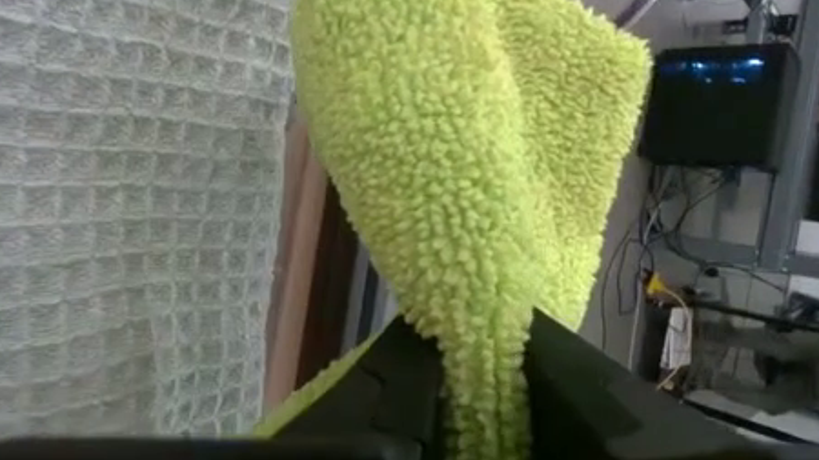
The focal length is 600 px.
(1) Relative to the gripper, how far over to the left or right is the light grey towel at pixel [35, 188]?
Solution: Left: 9.3 centimetres
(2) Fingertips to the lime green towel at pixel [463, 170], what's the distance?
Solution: Approx. 3.5 centimetres
